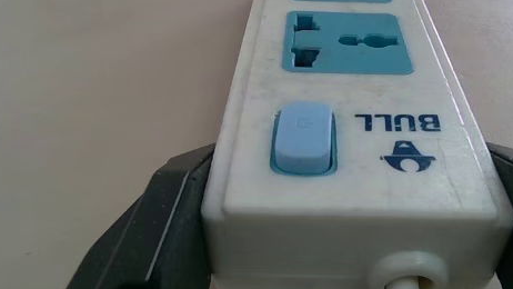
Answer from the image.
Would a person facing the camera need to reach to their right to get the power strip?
No.

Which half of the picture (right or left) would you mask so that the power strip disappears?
Right.

